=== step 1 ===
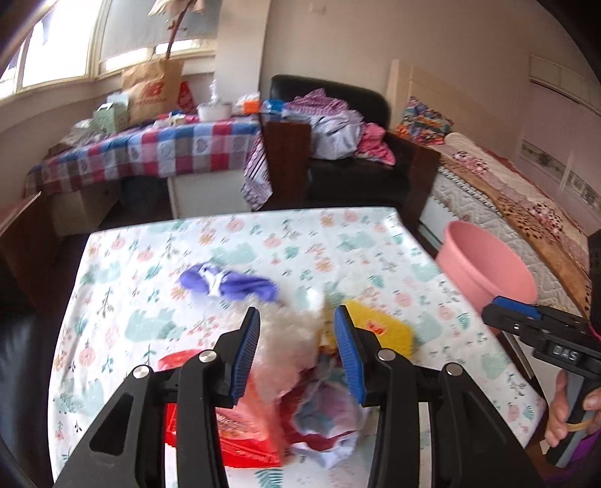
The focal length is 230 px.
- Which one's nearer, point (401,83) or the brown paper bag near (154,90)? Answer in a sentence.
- Pretty sure it's the brown paper bag near (154,90).
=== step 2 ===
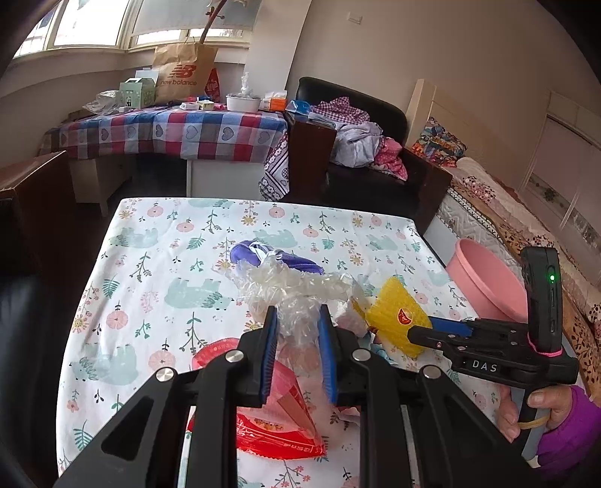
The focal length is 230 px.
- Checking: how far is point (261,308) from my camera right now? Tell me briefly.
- Looks like 134 mm.
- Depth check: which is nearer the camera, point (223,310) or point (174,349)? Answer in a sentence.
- The nearer one is point (174,349).
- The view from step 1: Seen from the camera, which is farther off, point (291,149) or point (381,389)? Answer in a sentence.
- Point (291,149) is the more distant one.
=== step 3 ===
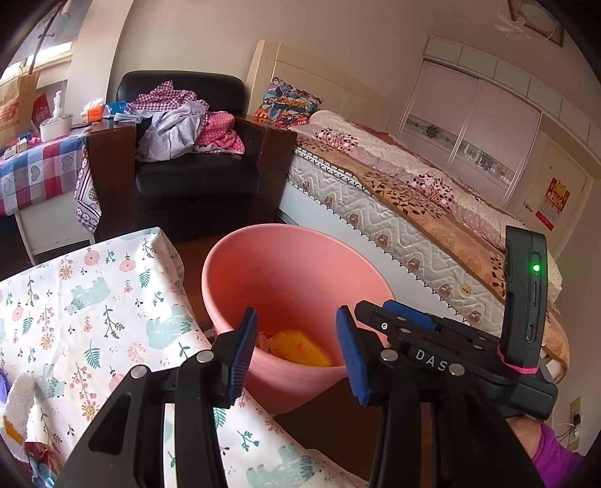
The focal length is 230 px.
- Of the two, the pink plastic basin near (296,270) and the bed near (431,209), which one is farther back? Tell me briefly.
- Probably the bed.
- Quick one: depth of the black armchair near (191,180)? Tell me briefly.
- 808 mm from the camera.
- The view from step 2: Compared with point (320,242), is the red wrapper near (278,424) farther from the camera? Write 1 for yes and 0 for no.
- 0
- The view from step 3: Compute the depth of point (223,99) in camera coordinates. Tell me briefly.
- 1101 mm or so.
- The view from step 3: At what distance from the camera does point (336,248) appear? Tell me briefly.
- About 339 mm from the camera.
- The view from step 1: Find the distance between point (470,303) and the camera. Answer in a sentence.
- Point (470,303) sits about 248 mm away.
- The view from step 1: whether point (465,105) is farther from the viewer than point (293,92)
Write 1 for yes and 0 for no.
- 1
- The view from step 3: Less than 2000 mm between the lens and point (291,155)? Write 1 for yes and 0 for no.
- 1
